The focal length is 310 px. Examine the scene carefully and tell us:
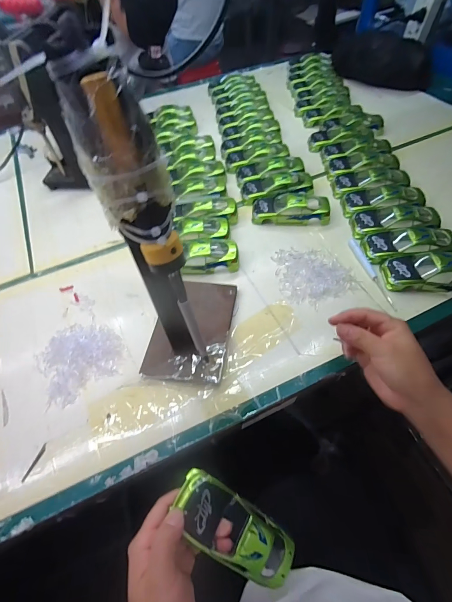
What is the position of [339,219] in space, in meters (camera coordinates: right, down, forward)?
(0.190, -0.137, 0.520)

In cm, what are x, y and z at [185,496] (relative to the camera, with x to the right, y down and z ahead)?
(-3.6, 17.3, 27.4)

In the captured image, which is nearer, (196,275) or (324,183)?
(196,275)

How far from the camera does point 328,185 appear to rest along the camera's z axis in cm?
57.8

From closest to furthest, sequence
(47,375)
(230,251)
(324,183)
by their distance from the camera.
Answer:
1. (47,375)
2. (230,251)
3. (324,183)

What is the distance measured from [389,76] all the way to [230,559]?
0.972m

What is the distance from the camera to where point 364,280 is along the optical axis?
0.445 meters

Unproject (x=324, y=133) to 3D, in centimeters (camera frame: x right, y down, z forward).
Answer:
(20.1, -34.2, 63.1)

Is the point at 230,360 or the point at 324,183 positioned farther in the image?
the point at 324,183

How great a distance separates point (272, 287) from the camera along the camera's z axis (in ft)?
1.489

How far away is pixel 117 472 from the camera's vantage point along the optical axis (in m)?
0.330

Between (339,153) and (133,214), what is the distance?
529 millimetres

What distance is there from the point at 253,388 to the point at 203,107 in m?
0.720

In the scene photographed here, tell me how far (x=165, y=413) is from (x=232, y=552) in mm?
149

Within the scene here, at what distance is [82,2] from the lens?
1.797 ft

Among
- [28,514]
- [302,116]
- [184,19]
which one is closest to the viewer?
[28,514]

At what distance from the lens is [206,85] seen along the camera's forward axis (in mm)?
821

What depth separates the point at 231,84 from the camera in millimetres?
784

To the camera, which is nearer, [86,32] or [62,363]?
[62,363]

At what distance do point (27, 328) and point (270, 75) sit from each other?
849 mm

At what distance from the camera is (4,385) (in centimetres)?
39.4

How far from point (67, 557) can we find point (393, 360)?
0.877 meters

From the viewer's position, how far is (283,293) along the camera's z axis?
446 mm
